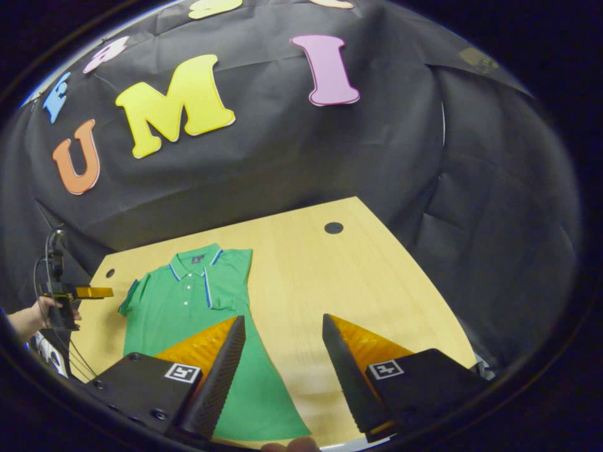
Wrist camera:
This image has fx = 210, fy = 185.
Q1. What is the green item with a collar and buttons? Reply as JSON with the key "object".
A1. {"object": "polo shirt"}

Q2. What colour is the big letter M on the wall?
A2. Yellow

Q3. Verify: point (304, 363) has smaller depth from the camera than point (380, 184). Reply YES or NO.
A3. YES

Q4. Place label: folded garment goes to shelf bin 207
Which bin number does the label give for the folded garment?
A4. The label says the folded garment goes to shelf bin 207.

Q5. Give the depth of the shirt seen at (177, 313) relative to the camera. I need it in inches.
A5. 14.1 inches

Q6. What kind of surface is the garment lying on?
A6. It is lying on a light wood-coloured table.

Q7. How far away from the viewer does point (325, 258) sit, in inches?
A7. 18.6 inches

